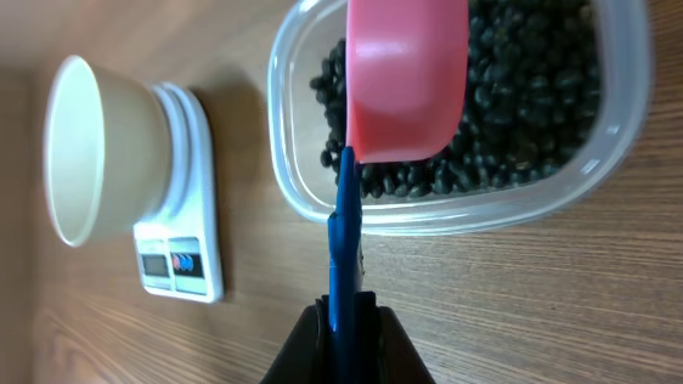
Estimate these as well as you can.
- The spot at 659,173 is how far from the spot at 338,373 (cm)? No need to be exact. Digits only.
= 16
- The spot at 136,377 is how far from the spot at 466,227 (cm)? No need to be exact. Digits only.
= 54
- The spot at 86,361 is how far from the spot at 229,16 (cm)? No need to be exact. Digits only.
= 62
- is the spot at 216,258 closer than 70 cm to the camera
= yep
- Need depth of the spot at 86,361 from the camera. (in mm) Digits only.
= 661
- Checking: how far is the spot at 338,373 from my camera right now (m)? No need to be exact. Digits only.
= 0.08
